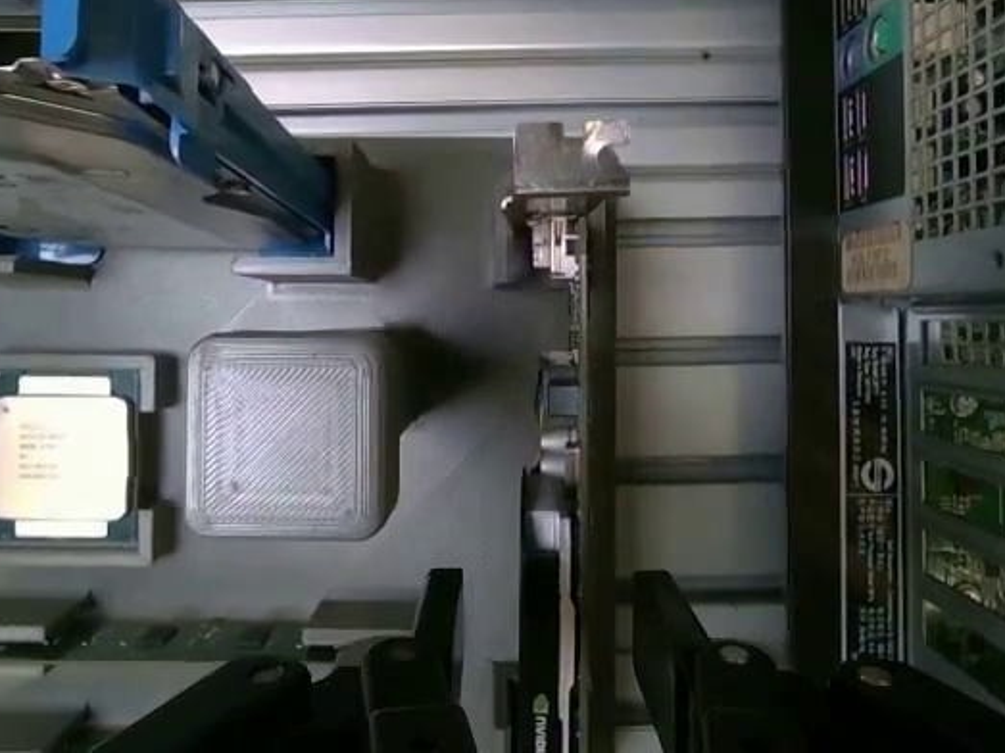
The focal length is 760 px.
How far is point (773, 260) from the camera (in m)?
0.252
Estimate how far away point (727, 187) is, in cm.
25.3
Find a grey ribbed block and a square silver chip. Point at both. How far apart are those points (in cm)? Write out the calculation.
Grey ribbed block: at (285, 433), depth ≈ 10.4 cm
Square silver chip: at (62, 454), depth ≈ 22.9 cm
Difference across the image ≈ 10.6 cm
Depth difference = 22.9 - 10.4 = 12.5 cm
Distance = √(difference across the image² + depth difference²) = √(10.6² + 12.5²) = 16.4 cm
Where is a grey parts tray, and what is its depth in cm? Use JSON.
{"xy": [454, 275], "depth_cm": 24.6}
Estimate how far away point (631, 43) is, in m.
0.255
